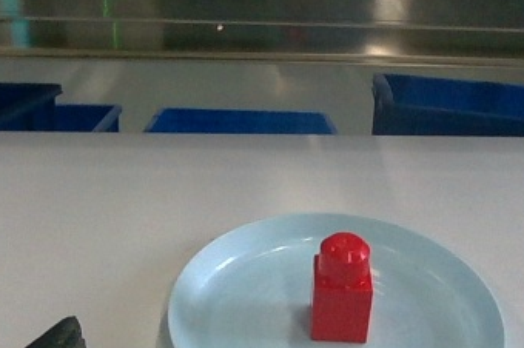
Question: What's the fingertip-to-target distance if the target is the red block @ (x=341, y=290)?
Answer: 22.0 centimetres

Question: Which way must you shift to be aligned with the blue plate @ (x=247, y=345): left or right?
Answer: Left

Question: How far does the hand need to go straight ahead to be even with the blue plate @ (x=247, y=345)?
Answer: 17.4 centimetres

